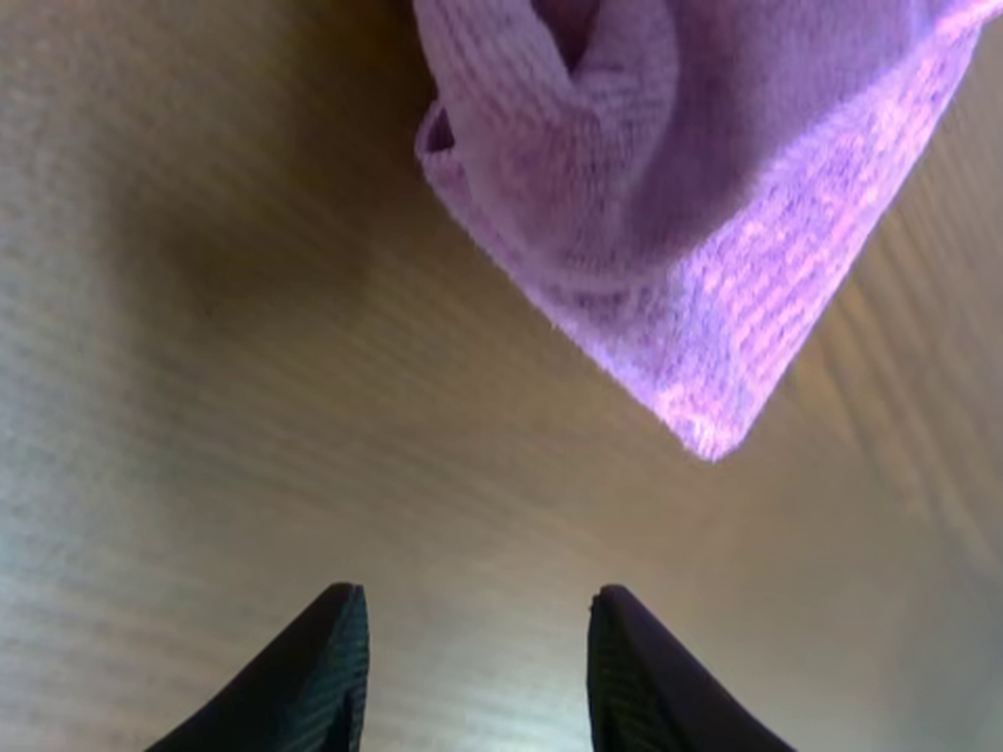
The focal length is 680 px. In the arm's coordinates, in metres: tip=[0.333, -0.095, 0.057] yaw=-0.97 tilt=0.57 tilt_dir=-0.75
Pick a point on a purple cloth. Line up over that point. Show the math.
Purple cloth: pixel (671, 143)
Spot straight below the gripper: (304, 444)
Offset right in the picture ≈ 0.046 m
Offset up in the picture ≈ 0.063 m
Picture right, in the arm's axes = (cos(yaw), sin(yaw)) = (cos(-0.97), sin(-0.97)) = (0.565, -0.825)
Picture up, in the arm's axes = (-sin(yaw), cos(yaw)) = (0.825, 0.565)
Move = offset right * picture right + offset up * picture up = 0.046 * (0.565, -0.825) + 0.063 * (0.825, 0.565) = (0.078, -0.002) m
Goal = tip + move = (0.333, -0.095) + (0.078, -0.002) = (0.411, -0.097) m
Distance to move = sqrt(0.078^2 + (-0.002)^2) = 0.078 m
Lined up already (within 0.02 m)? 0.078 >= 0.02, so no
